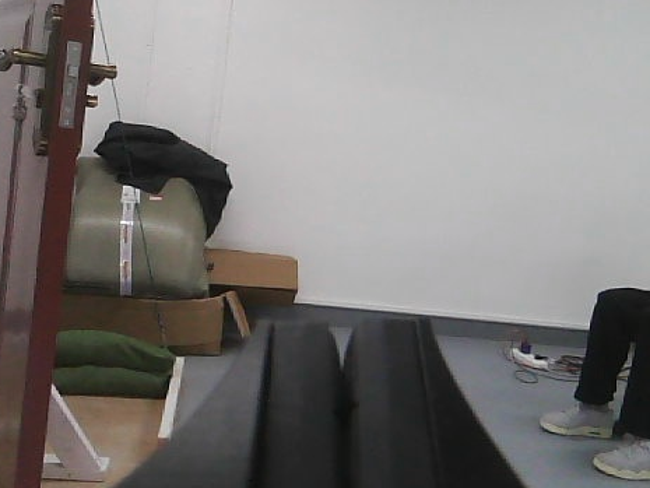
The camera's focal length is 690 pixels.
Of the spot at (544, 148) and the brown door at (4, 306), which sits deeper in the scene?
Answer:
the spot at (544, 148)
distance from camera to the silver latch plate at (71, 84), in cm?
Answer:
98.8cm
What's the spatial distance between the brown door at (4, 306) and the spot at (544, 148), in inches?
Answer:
121.0in
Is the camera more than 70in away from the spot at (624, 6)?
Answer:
yes
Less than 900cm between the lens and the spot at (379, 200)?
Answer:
yes
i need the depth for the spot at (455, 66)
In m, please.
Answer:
3.522m
